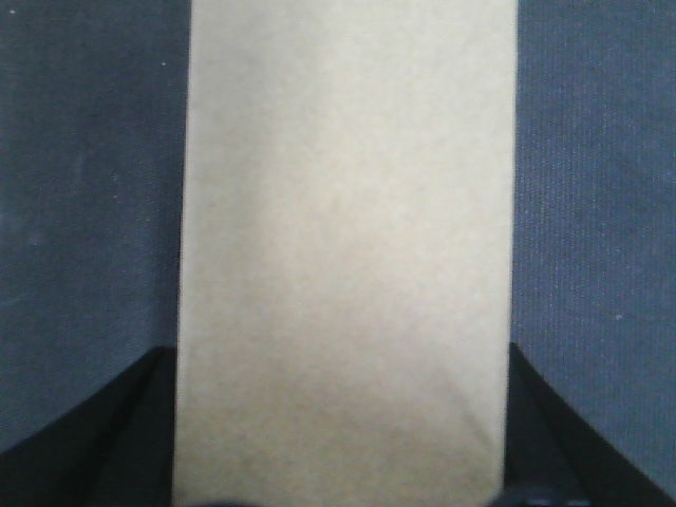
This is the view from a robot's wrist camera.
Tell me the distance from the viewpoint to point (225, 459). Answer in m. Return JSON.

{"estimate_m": 0.083}

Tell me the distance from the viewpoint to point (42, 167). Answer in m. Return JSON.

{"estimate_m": 0.255}

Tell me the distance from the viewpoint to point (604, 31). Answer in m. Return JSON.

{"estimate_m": 0.255}

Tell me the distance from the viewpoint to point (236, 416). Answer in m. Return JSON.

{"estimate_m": 0.084}

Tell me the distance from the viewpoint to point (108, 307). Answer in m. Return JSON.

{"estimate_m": 0.246}

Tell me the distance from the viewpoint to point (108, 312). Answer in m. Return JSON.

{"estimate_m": 0.246}

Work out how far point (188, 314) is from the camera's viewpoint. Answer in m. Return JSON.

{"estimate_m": 0.085}

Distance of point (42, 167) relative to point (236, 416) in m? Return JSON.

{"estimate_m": 0.220}

